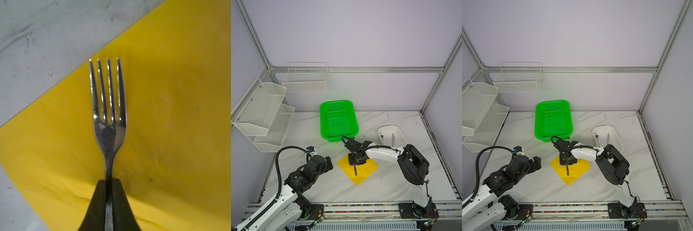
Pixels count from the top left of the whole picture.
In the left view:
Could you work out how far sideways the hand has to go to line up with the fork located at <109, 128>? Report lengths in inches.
0.1 right

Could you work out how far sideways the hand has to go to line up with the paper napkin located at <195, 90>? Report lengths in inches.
2.0 right

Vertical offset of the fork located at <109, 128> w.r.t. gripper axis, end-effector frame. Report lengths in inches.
1.6 up

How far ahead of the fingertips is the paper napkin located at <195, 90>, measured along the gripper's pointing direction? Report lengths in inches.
0.4

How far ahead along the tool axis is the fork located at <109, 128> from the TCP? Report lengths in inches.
0.3

